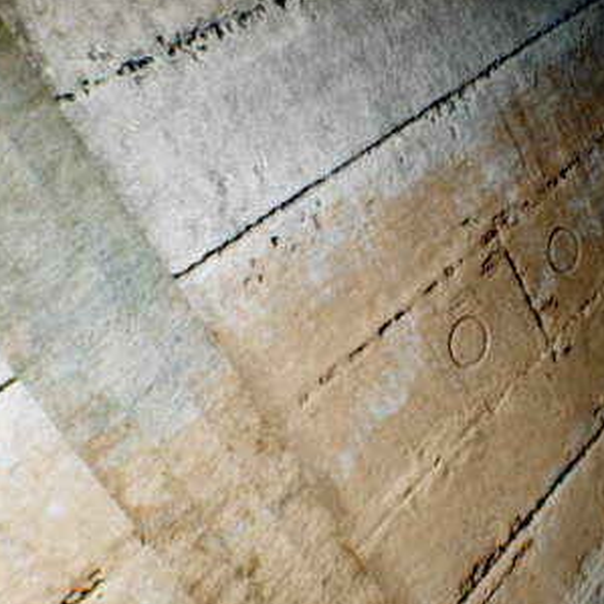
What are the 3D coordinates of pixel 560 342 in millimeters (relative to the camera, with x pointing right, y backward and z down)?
(661, -1591, 100)

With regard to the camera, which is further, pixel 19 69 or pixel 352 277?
pixel 352 277

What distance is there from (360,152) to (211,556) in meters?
0.78

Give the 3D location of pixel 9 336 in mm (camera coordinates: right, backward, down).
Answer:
(-413, -1025, 40)

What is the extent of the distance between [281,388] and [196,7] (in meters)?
0.71

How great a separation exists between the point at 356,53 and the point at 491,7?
40 centimetres

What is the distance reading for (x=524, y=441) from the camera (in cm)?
156

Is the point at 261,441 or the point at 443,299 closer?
the point at 261,441

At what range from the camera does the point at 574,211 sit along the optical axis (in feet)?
5.16

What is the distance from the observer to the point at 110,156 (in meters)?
1.08

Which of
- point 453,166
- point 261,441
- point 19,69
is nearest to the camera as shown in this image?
point 19,69

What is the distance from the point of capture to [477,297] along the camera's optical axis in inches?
57.3

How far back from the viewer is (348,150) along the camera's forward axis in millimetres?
1271

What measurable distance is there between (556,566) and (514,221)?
88 centimetres

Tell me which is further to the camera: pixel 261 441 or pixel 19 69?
pixel 261 441

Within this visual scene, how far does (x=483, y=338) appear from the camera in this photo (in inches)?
58.1

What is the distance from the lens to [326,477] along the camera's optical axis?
1.33 metres

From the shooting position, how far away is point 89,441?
1092mm

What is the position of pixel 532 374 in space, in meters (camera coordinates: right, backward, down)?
(0.57, -1.56, 0.17)

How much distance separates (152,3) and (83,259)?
1.46 ft

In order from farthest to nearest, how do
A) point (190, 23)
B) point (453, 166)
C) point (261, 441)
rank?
point (453, 166) > point (261, 441) > point (190, 23)

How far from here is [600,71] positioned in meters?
1.57

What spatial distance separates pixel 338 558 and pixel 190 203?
73 cm
